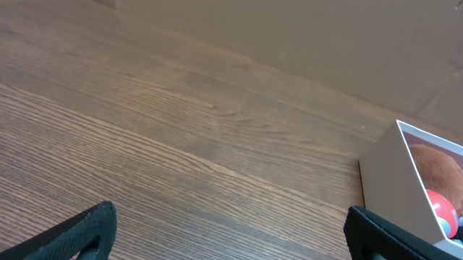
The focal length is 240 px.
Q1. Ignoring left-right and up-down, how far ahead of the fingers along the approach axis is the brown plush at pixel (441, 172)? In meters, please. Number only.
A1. 0.164

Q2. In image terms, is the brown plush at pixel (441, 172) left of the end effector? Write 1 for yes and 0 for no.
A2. 0

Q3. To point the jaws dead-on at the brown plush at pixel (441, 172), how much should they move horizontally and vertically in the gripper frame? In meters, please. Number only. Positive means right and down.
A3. 0.258, 0.099

